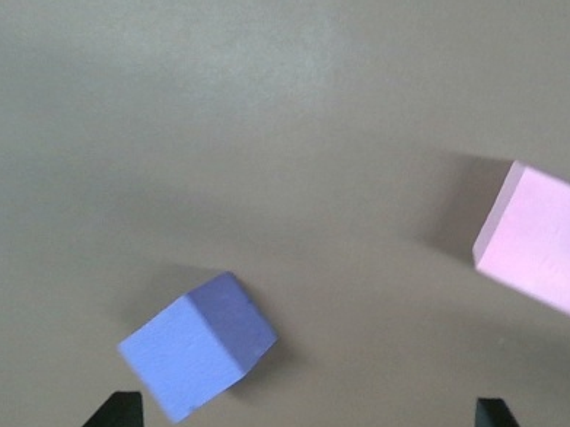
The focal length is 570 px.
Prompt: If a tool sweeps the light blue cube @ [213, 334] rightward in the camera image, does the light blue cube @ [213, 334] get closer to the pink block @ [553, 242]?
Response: yes

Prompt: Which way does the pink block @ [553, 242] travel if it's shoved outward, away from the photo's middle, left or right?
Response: right

